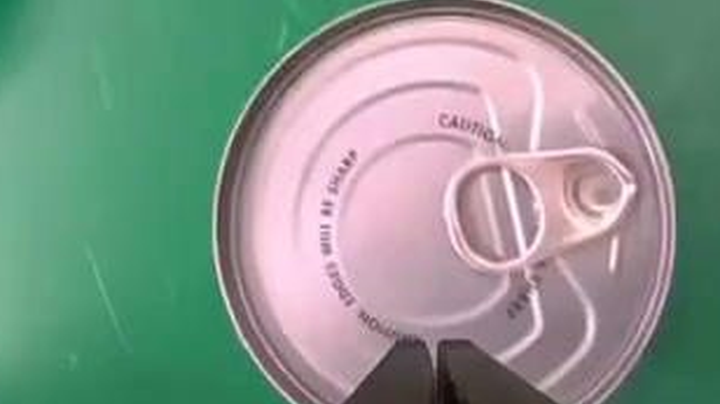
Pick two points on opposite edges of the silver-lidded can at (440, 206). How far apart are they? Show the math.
Real size ≈ 8.3 cm
Endpoints: (217, 212), (673, 200)
Apparent size = √((673 − 217)² + (212 − 200)²) = 456 px
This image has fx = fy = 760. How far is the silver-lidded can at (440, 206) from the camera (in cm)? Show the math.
Distance = focal length × real size / apparent size = 760 × 8.3 / 456 = 13.8 cm
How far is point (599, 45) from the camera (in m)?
0.158
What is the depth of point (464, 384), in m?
0.088
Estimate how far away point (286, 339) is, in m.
0.141
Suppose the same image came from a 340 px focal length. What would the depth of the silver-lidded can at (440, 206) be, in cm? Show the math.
Distance = focal length × real size / apparent size = 340 × 8.3 / 456 = 6.2 cm
